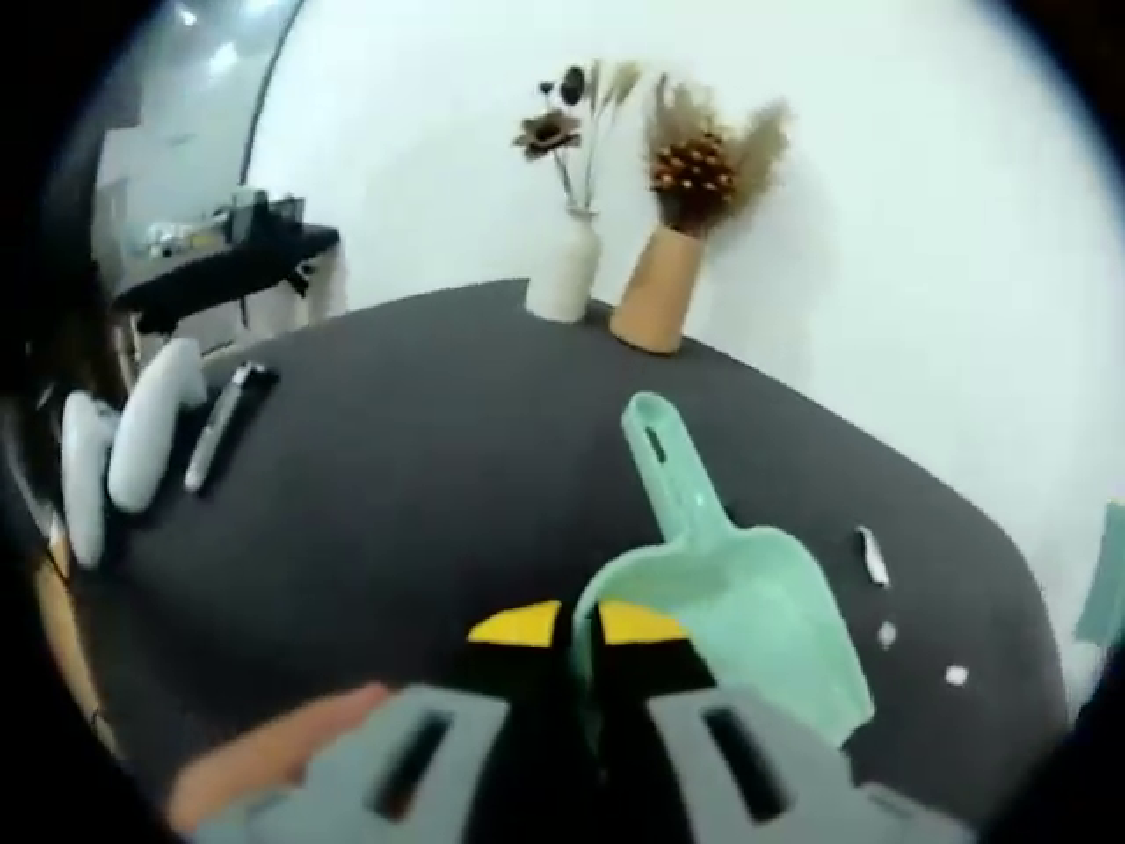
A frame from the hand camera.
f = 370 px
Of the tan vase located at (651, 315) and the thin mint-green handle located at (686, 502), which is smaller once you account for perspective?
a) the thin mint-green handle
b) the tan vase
a)
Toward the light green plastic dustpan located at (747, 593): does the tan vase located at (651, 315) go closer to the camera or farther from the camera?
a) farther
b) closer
b)
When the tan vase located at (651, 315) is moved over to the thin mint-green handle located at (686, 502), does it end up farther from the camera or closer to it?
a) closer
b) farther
a)
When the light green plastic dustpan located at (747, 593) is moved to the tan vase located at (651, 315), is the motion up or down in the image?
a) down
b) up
b)
